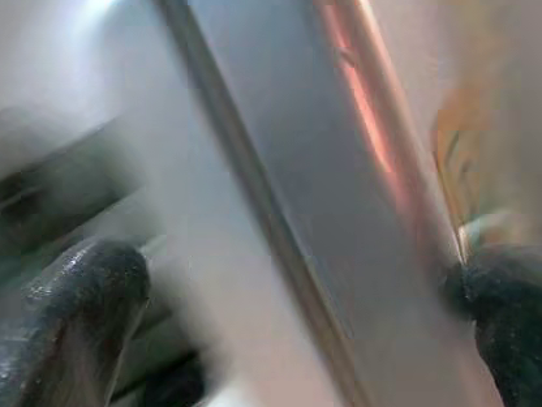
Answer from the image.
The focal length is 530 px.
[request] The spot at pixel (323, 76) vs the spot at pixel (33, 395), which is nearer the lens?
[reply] The spot at pixel (33, 395), I think.
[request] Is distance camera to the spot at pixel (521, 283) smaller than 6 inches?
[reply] Yes
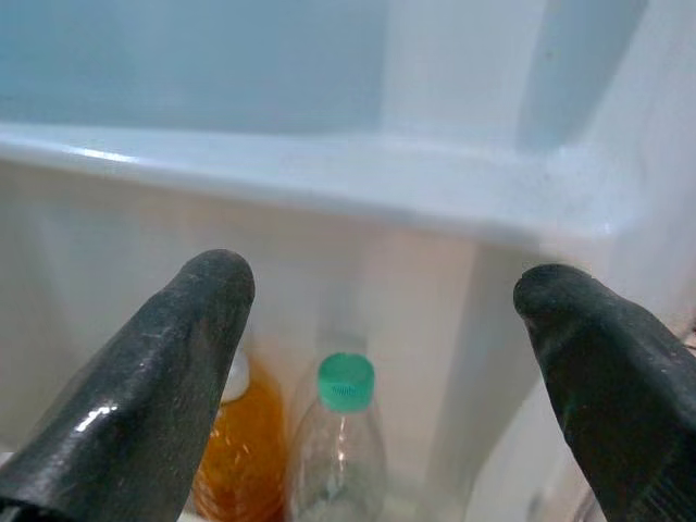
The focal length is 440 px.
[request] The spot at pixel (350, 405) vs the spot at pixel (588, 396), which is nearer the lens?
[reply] The spot at pixel (588, 396), I think.
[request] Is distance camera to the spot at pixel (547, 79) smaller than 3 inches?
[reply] No
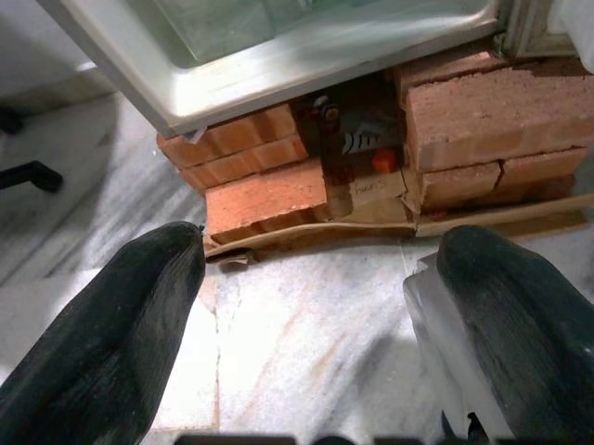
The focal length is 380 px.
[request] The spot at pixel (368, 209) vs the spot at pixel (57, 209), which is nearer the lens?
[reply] The spot at pixel (368, 209), I think.
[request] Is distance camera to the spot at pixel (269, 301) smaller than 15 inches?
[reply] No
